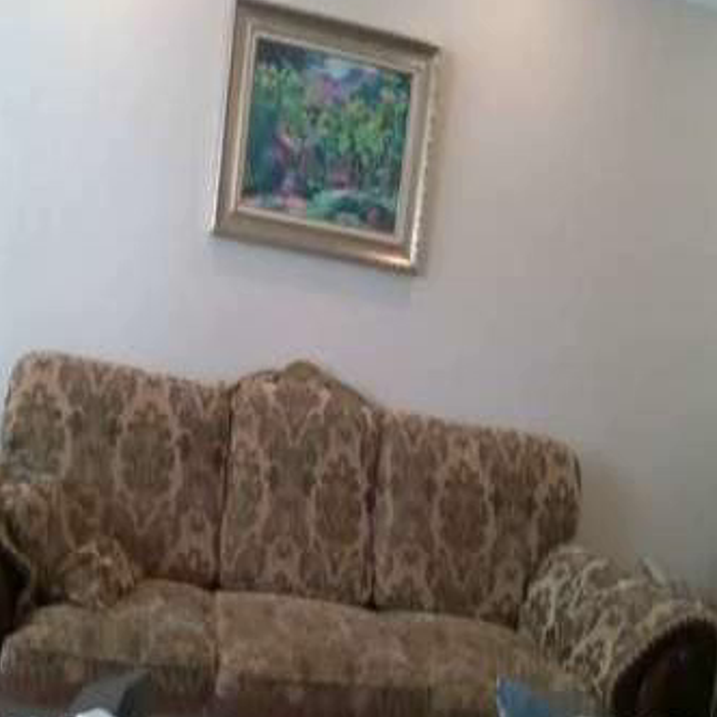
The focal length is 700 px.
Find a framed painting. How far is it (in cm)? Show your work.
Position in the image: (331, 98)
Edges: (226, 124), (428, 145)
Size in pixels = √((428 - 226)² + (145 - 124)²) = 203 px
Actual size ≈ 76.9 cm
Depth = focal length · actual size / size in pixels = 700 · 76.9 / 203 = 265.2 cm
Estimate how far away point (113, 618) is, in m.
1.846
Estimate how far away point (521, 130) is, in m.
2.737
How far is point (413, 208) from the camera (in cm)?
269.4
